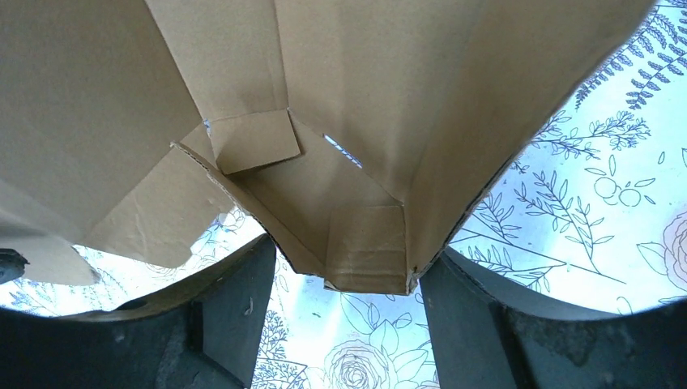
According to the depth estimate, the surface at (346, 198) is 6 in from the camera.
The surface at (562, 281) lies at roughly 6 in from the camera.
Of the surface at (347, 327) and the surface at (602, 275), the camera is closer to the surface at (602, 275).
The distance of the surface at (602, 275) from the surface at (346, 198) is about 5 in.
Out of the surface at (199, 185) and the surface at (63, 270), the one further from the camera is the surface at (63, 270).
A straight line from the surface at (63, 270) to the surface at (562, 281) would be 12 in long.
